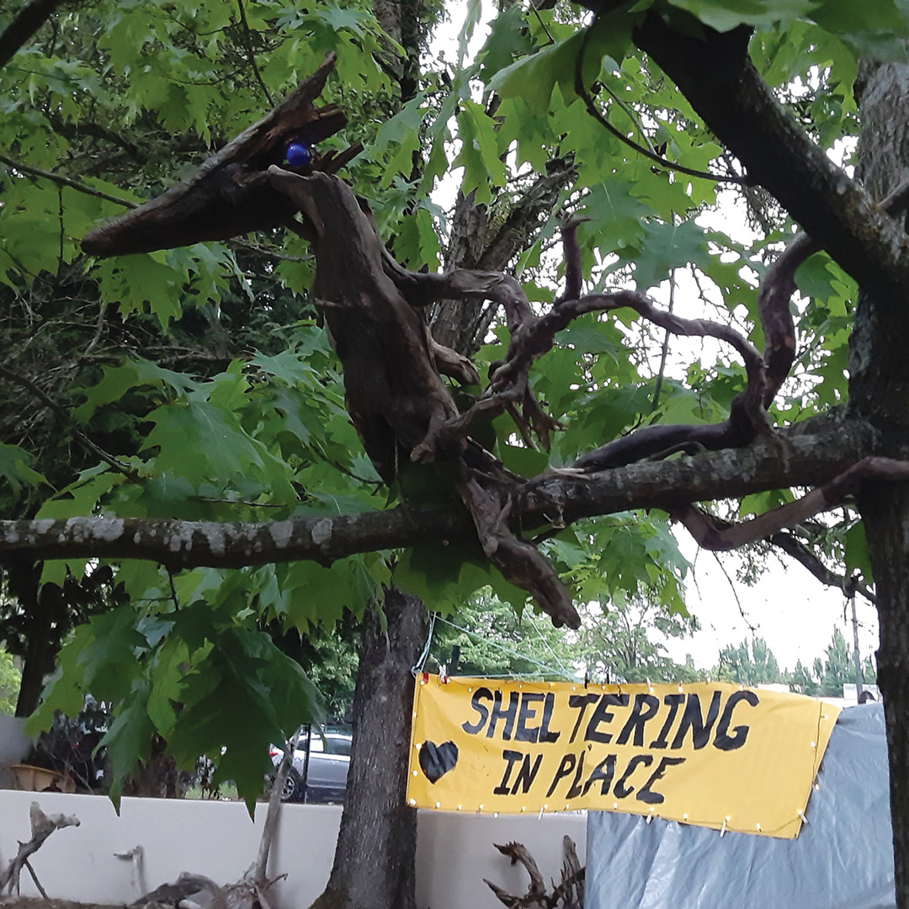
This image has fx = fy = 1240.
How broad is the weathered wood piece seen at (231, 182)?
About 0.14 m.
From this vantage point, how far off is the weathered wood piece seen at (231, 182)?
About 1.98 m.
